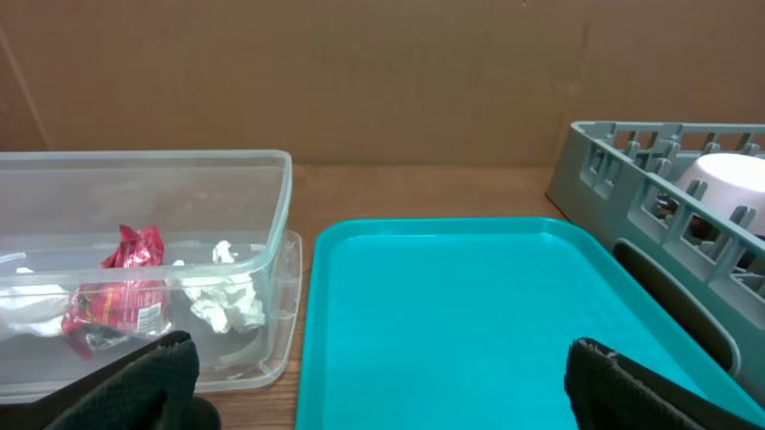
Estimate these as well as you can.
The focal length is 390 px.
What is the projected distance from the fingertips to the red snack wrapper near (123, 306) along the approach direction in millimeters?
137 mm
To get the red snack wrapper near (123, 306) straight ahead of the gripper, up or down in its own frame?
down
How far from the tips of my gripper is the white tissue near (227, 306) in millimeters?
201 mm
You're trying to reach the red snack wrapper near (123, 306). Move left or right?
left
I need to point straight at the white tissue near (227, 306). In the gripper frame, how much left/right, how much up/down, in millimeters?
left: 106 mm and down: 99 mm
